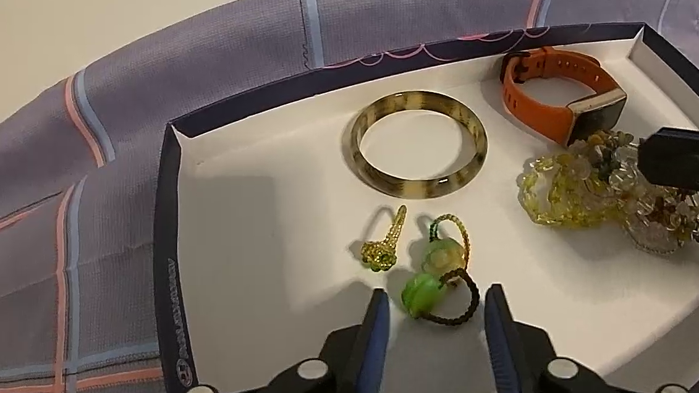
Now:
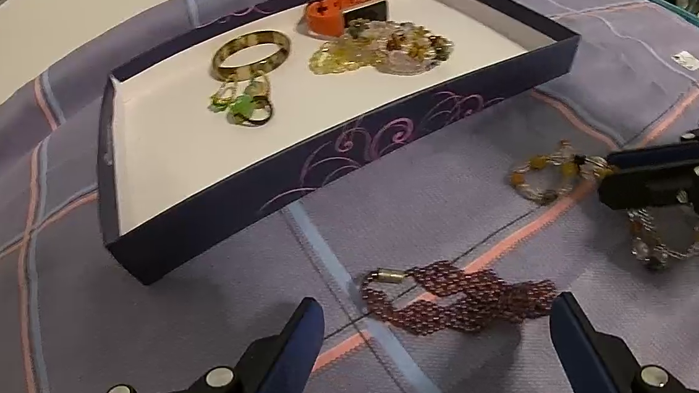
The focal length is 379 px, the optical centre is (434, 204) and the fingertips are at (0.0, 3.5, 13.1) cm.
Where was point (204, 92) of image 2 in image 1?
[337, 204]
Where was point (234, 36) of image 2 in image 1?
[387, 91]
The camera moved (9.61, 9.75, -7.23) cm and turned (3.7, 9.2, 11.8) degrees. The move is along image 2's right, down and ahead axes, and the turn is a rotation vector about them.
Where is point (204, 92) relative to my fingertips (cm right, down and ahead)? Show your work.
Match in image 1: (337, 204)
Lens distortion: too large to triangulate
Depth by eye ≈ 21.6 cm
Right of the camera ≈ -15.7 cm
Down from the camera ≈ -7.6 cm
Offset = (right, down, depth) - fingertips = (-15.7, -7.6, 21.6) - (0.0, 3.5, 13.1) = (-15.7, -11.1, 8.5) cm
Between the fingers? no
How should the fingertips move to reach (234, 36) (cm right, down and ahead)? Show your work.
Match in image 1: (387, 91)
Lens distortion: too large to triangulate
Depth by eye ≈ 24.9 cm
Right of the camera ≈ -15.9 cm
Down from the camera ≈ -13.4 cm
Offset = (right, down, depth) - fingertips = (-15.9, -13.4, 24.9) - (0.0, 3.5, 13.1) = (-15.9, -16.9, 11.8) cm
Between the fingers? no
